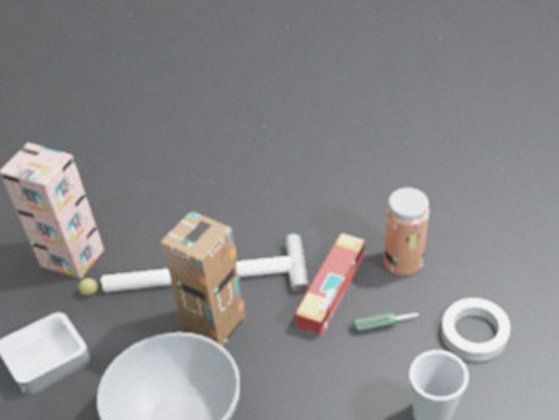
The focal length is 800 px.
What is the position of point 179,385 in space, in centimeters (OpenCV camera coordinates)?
(-14.7, 26.4, 121.4)

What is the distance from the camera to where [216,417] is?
3.822 feet

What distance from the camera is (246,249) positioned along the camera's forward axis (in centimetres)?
141.1

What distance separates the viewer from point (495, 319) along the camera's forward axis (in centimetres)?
125.2

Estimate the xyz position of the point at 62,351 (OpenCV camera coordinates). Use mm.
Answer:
(-328, 218, 1278)

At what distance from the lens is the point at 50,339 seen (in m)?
1.296

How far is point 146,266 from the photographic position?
139.6 cm

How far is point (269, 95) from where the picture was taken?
171.4 centimetres

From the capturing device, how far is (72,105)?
1.710m

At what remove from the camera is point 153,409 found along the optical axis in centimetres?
119.2

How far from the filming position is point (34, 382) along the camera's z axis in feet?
3.993
